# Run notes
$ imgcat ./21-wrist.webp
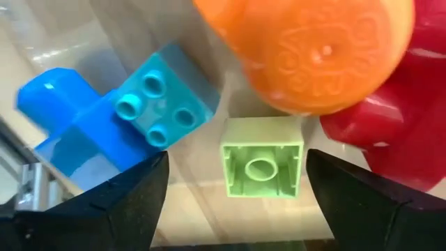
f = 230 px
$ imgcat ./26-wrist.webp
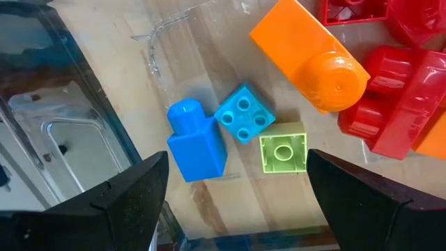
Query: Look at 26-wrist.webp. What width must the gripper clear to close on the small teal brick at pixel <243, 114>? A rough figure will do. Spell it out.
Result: Thirty-four millimetres.
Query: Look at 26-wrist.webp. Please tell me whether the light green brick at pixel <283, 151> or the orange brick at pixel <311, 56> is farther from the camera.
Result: The light green brick.
